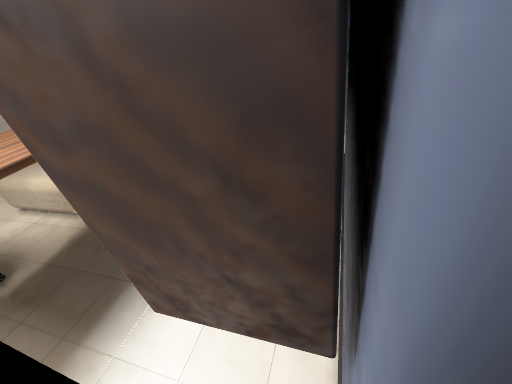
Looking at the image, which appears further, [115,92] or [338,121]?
[115,92]

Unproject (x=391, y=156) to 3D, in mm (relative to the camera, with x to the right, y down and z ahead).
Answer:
(61, -16, 105)

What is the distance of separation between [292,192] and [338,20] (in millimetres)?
86

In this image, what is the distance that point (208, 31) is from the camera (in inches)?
4.15

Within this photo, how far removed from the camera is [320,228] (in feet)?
0.505

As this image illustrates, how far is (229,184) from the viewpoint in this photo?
15.5 centimetres

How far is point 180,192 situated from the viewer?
175 mm

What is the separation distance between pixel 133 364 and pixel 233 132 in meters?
1.210

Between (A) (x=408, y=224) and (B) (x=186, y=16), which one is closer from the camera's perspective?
(A) (x=408, y=224)

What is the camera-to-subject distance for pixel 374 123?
0.165 meters

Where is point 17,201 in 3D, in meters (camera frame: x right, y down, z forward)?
(-2.193, 0.087, 2.143)

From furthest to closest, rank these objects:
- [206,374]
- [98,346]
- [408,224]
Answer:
[98,346] > [206,374] > [408,224]

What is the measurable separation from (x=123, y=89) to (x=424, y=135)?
15.1cm

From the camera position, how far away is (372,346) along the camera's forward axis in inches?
5.57

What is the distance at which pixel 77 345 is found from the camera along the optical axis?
1063mm

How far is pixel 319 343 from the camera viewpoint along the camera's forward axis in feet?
0.816

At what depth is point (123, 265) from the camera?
0.926 ft

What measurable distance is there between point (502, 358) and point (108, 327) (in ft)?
4.743

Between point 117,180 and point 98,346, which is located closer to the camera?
point 117,180

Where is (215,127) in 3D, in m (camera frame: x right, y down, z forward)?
(-0.023, -0.037, 0.133)

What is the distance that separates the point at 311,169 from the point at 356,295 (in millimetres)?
214

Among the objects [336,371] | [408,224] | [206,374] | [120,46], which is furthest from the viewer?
[206,374]

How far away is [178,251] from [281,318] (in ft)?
0.414
